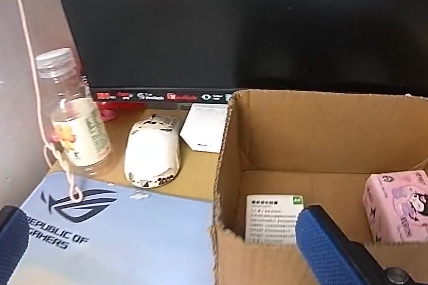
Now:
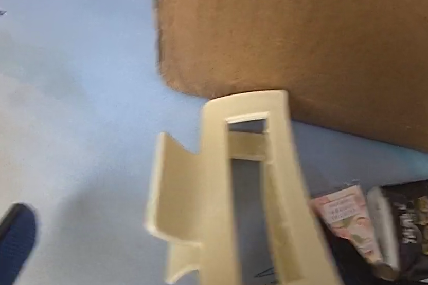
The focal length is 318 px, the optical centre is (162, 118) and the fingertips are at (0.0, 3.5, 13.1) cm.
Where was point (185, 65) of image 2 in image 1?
out of view
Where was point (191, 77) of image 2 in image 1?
out of view
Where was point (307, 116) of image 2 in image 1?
out of view
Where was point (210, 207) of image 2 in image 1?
out of view
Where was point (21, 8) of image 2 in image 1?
[101, 236]
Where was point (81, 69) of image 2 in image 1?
out of view
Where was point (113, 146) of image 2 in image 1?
out of view
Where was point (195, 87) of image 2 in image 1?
out of view
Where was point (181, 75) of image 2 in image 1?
out of view
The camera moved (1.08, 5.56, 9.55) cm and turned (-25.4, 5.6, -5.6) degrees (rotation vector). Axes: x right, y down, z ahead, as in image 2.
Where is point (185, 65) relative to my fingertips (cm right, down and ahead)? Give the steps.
Same point in image 1: out of view, so can't triangulate
Depth by eye ≈ 14.1 cm
Right of the camera = (x − centre x) × depth / focal length = (185 − 162) × 14.1 / 318 = 1.0 cm
Down from the camera = (y − centre y) × depth / focal length = (65 − 118) × 14.1 / 318 = -2.3 cm
From the fingertips = (right, down, depth) − fingertips = (1.0, -2.3, 14.1) − (0.0, 3.5, 13.1) = (1.0, -5.8, 1.0) cm
Would closing now pinch that exact spot? no
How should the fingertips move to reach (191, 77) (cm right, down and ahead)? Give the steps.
Same point in image 1: out of view, so can't triangulate
Depth by eye ≈ 14.7 cm
Right of the camera = (x − centre x) × depth / focal length = (191 − 162) × 14.7 / 318 = 1.3 cm
Down from the camera = (y − centre y) × depth / focal length = (77 − 118) × 14.7 / 318 = -1.9 cm
From the fingertips = (right, down, depth) − fingertips = (1.3, -1.9, 14.7) − (0.0, 3.5, 13.1) = (1.3, -5.4, 1.6) cm
Would closing now pinch that exact spot? no
